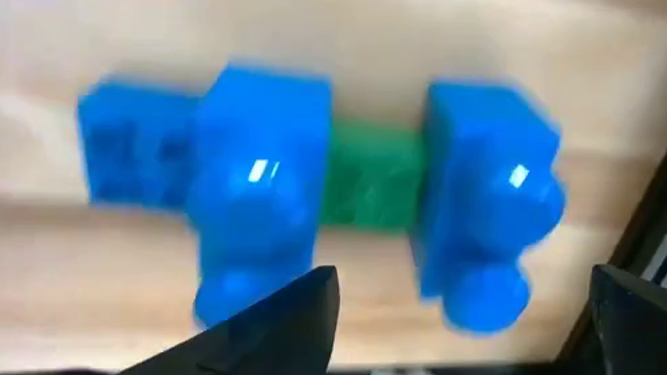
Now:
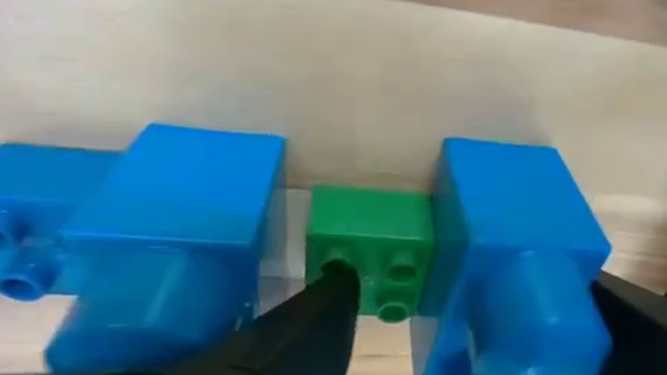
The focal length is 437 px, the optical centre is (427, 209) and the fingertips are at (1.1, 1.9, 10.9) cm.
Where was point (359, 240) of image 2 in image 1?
[370, 159]
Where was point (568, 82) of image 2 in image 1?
[530, 36]
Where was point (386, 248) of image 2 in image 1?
[389, 164]
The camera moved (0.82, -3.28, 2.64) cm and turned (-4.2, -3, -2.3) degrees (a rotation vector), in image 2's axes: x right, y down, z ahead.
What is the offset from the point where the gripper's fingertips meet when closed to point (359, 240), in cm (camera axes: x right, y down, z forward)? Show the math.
Same point in image 1: (370, 159)
Lens distortion: small
Without the rotation = (370, 159) rotated by (4.2, 3, 2.3) degrees = (395, 125)
Disparity in y = 125 - 240 = -115 px
Pixels from centre = 125 - 209 = -84 px
Depth = (focal length * move down - pixels from centre * move ahead) / disparity = (437 * (-3.28) - (-84) * 2.64) / (-115) = (-1433.36 - (-221.76)) / (-115) = -1211.6 / (-115) = 10.5 cm
Right of the camera = (x - centre x) * depth / focal length = (359 - 427) * 10.5 / 437 = -1.6 cm
Down from the camera = (y - centre y) * depth / focal length = (240 - 209) * 10.5 / 437 = 0.7 cm
From the fingertips = (right, down, depth) - fingertips = (-1.6, 0.7, 10.5) - (1.1, 1.9, 10.9) = (-2.7, -1.2, -0.4) cm
Between the fingers? maybe
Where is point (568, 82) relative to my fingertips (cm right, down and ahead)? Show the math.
Same point in image 1: (530, 36)
Lens distortion: small
Without the rotation = (530, 36) rotated by (4.2, 3, 2.3) degrees = (566, 0)
Disparity in y = 0 - 82 = -82 px
Pixels from centre = 0 - 209 = -209 px
Depth = (focal length * move down - pixels from centre * move ahead) / disparity = (437 * (-3.28) - (-209) * 2.64) / (-82) = (-1433.36 - (-551.76)) / (-82) = -881.6 / (-82) = 10.8 cm
Right of the camera = (x - centre x) * depth / focal length = (568 - 427) * 10.8 / 437 = 3.5 cm
Down from the camera = (y - centre y) * depth / focal length = (82 - 209) * 10.8 / 437 = -3.1 cm
From the fingertips = (right, down, depth) - fingertips = (3.5, -3.1, 10.8) - (1.1, 1.9, 10.9) = (2.4, -5.0, -0.1) cm
Between the fingers? no
